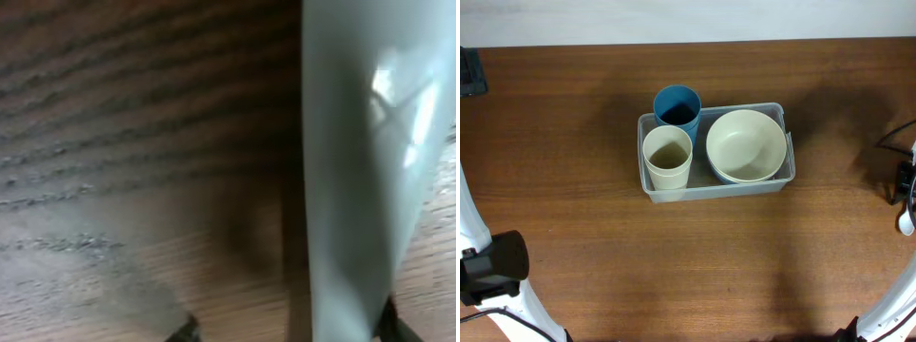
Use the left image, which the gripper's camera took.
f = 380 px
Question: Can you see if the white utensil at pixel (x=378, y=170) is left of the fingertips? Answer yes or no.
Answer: No.

